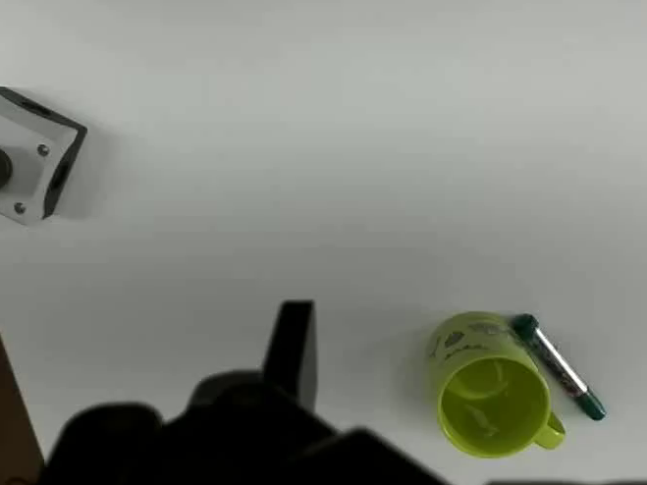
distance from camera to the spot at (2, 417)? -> It's roughly 1.541 metres from the lens.
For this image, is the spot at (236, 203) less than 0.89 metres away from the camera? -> Yes.
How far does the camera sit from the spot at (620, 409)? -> I'd say 0.626 metres.
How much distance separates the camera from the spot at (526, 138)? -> It's about 0.573 metres away.
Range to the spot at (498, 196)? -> It's about 0.586 metres away.
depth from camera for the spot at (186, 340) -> Somewhere near 0.634 metres.
